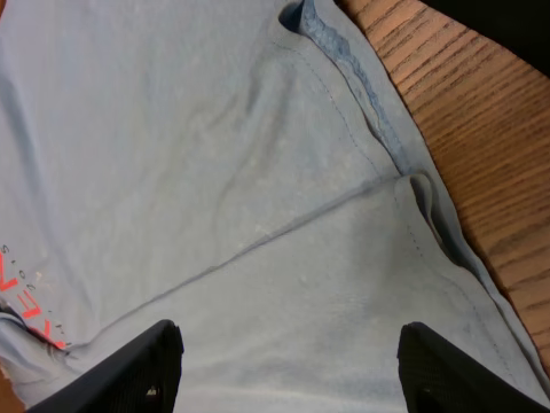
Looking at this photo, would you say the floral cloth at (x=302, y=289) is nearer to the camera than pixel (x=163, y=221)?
No floral cloth in view

What's the camera depth reading for pixel (x=545, y=25)? Give it in cm. Digits only.
11.5

Is there a flat blue cloth in view?
Yes

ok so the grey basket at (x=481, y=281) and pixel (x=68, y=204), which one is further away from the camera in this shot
Not visible

Tell me the distance from the viewpoint to pixel (x=144, y=145). Give it in cm. Digits only.
23.5

